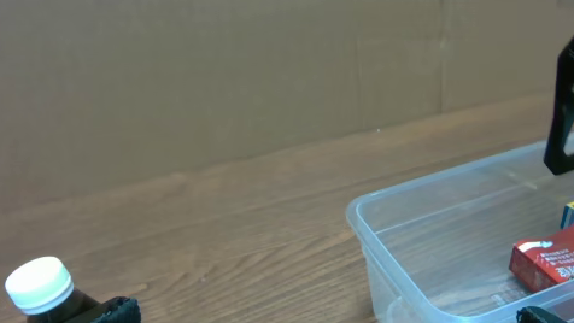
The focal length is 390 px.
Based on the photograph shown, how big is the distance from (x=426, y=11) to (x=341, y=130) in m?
0.219

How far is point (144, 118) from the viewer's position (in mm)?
572

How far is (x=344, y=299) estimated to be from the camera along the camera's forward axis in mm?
323

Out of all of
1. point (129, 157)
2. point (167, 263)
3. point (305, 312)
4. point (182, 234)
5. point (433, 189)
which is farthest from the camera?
point (129, 157)

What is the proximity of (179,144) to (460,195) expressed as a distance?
421 millimetres

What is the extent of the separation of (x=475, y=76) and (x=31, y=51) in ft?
2.091

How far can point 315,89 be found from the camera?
59.7 centimetres

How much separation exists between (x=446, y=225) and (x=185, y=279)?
25.1 centimetres

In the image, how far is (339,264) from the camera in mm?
364

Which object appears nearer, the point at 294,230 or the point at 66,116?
the point at 294,230

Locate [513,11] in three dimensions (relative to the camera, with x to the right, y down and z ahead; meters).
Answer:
(0.362, -0.241, 0.603)

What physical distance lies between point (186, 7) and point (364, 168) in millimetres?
311

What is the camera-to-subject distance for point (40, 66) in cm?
52.6

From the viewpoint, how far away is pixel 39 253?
0.479m

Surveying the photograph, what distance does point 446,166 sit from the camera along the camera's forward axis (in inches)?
19.36

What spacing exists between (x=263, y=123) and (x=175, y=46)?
6.25 inches

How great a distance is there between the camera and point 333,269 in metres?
0.358

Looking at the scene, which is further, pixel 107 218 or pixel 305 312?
pixel 107 218

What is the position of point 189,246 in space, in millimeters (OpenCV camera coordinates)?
(-105, 94, 437)

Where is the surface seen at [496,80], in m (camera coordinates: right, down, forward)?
(0.359, -0.140, 0.644)

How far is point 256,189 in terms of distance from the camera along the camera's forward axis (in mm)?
525

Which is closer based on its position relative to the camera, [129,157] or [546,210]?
[546,210]

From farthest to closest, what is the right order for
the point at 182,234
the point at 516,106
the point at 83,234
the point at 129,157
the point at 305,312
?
the point at 516,106, the point at 129,157, the point at 83,234, the point at 182,234, the point at 305,312
